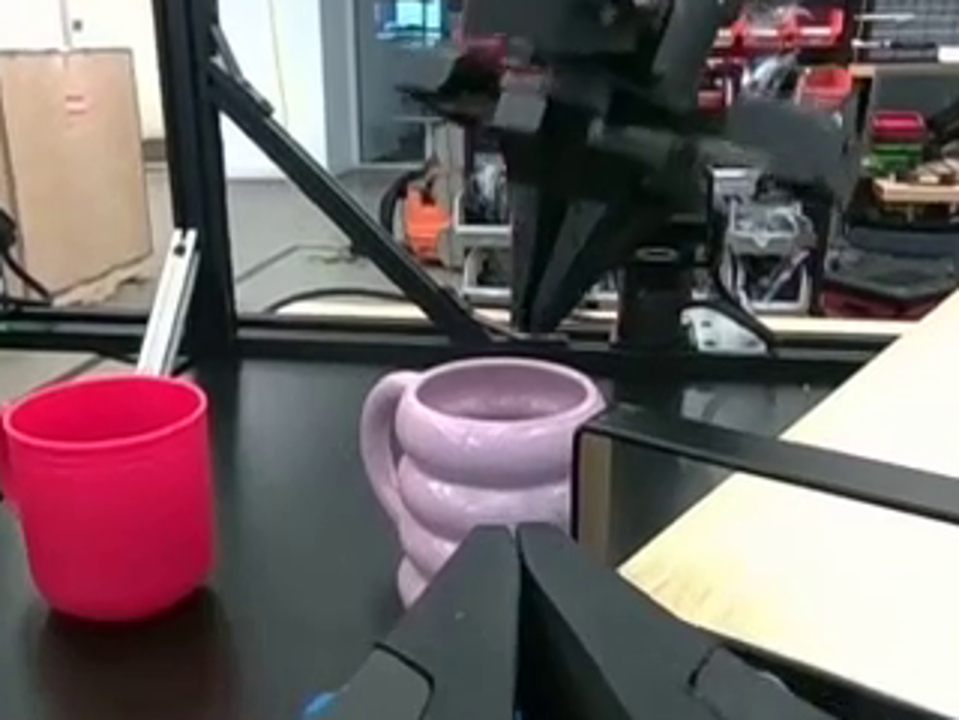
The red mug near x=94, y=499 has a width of 83 mm.
